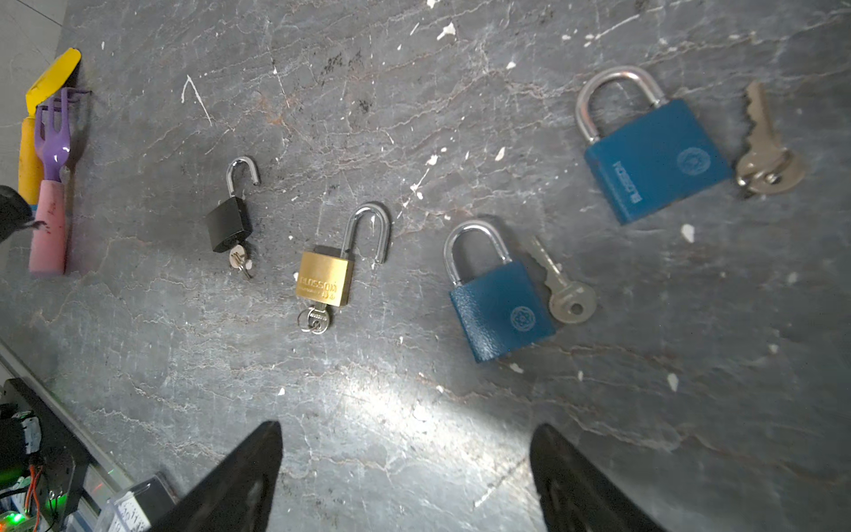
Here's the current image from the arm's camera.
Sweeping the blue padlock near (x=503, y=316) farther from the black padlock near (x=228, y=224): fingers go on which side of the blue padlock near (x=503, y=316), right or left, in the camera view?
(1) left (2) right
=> (1) left
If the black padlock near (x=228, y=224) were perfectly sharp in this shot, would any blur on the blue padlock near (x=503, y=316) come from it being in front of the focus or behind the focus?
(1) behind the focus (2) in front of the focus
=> (2) in front of the focus
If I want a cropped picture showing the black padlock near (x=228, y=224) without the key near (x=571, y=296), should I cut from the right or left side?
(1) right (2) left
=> (1) right
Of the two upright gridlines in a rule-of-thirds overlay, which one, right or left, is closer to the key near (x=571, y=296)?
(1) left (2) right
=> (2) right
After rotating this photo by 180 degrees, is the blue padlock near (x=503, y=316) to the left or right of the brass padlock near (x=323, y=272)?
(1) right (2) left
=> (2) left
